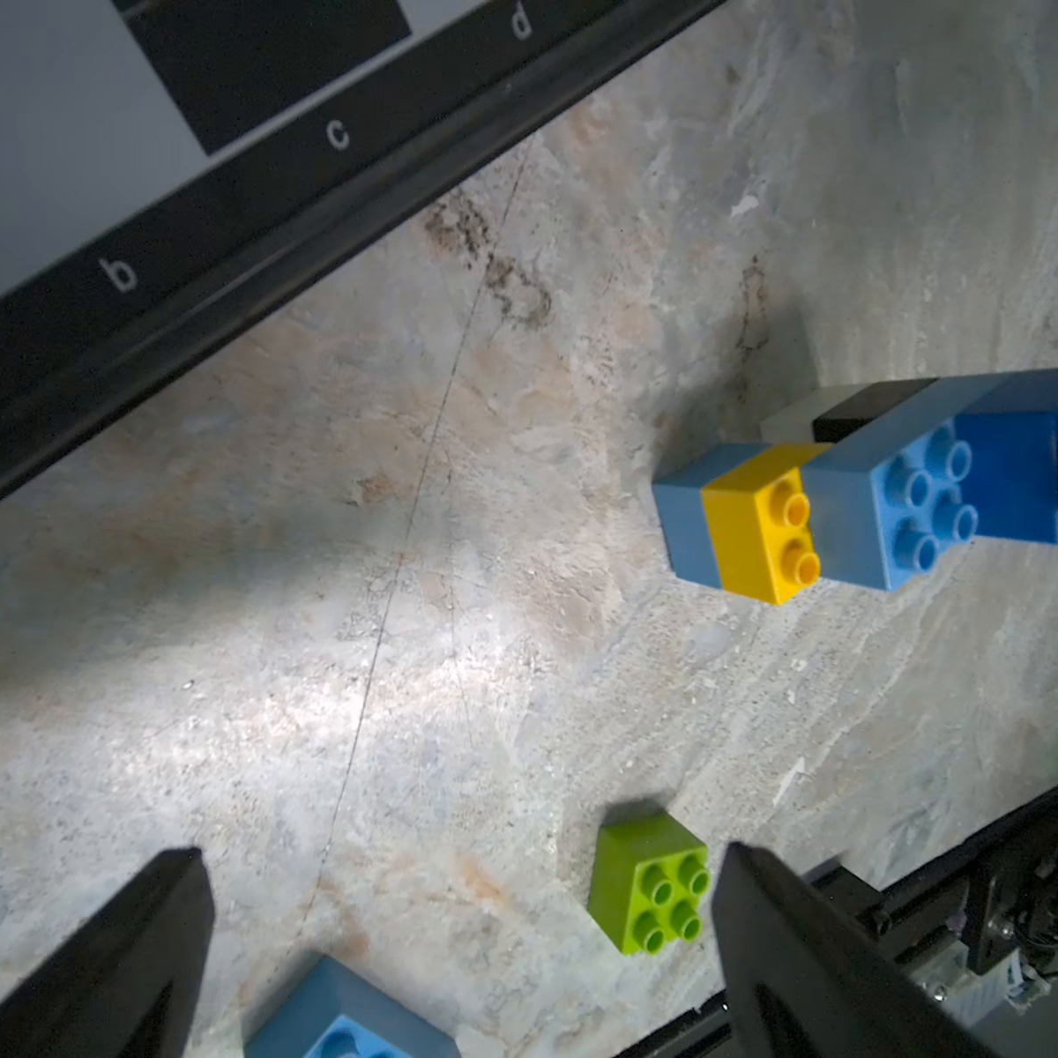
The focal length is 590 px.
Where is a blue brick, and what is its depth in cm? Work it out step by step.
Pixel: (1019, 428)
Endpoints: (1036, 370), (1053, 543)
Apparent span = √((1053 - 1036)² + (543 - 370)²) = 174 px
Physical span ≈ 4.4 cm
Distance = focal length · physical span / apparent span = 590 · 4.4 / 174 = 14.9 cm
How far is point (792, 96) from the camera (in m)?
0.181
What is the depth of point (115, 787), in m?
0.136
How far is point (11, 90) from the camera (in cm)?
7.8
